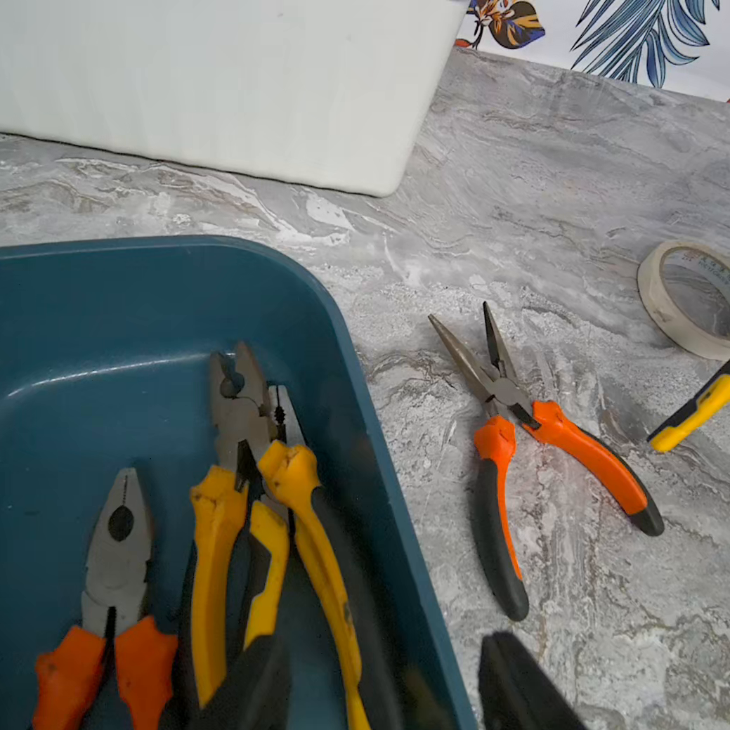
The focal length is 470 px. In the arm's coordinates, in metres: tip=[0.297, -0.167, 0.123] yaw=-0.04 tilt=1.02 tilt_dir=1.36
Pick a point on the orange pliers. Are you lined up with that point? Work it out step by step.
Orange pliers: at (496, 388)
Going straight down, the gripper lands at: (311, 678)
Error right in the image ≈ 0.091 m
Error up in the image ≈ 0.133 m
Image right, in the arm's axes = (cos(yaw), sin(yaw)) = (cos(-0.04), sin(-0.04)) = (0.999, -0.040)
Image up, in the arm's axes = (-sin(yaw), cos(yaw)) = (0.040, 0.999)
Move = error right * image right + error up * image up = 0.091 * (0.999, -0.040) + 0.133 * (0.040, 0.999) = (0.096, 0.129) m
New position = tip + move = (0.297, -0.167) + (0.096, 0.129) = (0.393, -0.038) m
Distance to move = sqrt(0.096^2 + 0.129^2) = 0.161 m
Lined up (within 0.02 m)? 0.161 >= 0.02, so no
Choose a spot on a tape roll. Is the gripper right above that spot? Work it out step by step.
Tape roll: at (679, 256)
Going straight down, the gripper lands at: (311, 678)
Error right in the image ≈ 0.263 m
Error up in the image ≈ 0.270 m
Image right, in the arm's axes = (cos(yaw), sin(yaw)) = (cos(-0.04), sin(-0.04)) = (0.999, -0.040)
Image up, in the arm's axes = (-sin(yaw), cos(yaw)) = (0.040, 0.999)
Move = error right * image right + error up * image up = 0.263 * (0.999, -0.040) + 0.270 * (0.040, 0.999) = (0.274, 0.259) m
New position = tip + move = (0.297, -0.167) + (0.274, 0.259) = (0.571, 0.092) m
Distance to move = sqrt(0.274^2 + 0.259^2) = 0.377 m
Lined up (within 0.02 m)? 0.377 >= 0.02, so no
